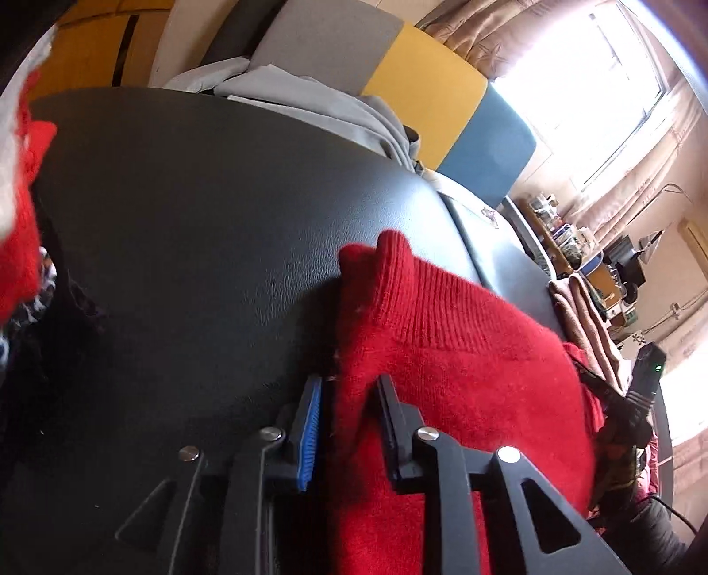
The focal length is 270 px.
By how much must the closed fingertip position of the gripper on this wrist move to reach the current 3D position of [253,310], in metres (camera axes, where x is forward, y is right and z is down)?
(0.010, -0.051, -0.034)

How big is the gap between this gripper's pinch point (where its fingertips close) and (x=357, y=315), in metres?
0.03

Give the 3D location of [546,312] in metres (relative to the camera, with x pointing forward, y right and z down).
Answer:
(0.416, 0.372, 0.006)

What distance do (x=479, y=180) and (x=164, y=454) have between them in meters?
1.18

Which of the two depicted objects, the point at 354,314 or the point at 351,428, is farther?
the point at 354,314

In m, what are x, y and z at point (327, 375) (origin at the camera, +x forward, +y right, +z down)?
(0.141, -0.011, 0.035)

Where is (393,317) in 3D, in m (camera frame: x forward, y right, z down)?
(0.138, 0.023, 0.004)

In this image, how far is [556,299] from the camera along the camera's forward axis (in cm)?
48.4

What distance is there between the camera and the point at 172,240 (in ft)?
0.44

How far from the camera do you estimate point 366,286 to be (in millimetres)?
145

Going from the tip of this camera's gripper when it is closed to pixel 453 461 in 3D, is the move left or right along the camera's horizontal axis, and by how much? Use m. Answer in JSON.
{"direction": "right", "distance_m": 0.030}

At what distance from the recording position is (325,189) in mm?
243

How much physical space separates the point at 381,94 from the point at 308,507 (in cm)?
96.6

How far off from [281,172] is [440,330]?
0.20 m

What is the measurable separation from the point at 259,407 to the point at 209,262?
86 mm

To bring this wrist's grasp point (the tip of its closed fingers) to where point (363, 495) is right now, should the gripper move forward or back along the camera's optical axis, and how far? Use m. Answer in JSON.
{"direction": "back", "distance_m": 0.040}

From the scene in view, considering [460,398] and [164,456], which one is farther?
[460,398]

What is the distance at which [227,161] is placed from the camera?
199 millimetres

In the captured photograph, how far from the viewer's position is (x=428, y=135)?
30.66 inches

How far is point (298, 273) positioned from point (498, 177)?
1.12 m

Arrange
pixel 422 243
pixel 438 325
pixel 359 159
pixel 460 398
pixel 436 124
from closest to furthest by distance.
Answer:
pixel 460 398 → pixel 438 325 → pixel 422 243 → pixel 359 159 → pixel 436 124

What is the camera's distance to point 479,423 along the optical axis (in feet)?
0.42

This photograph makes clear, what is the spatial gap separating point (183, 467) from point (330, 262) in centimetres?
15.7

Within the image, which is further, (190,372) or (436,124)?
(436,124)

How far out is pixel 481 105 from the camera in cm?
69.6

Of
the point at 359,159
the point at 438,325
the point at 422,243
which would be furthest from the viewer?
the point at 359,159

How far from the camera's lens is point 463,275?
28.9 centimetres
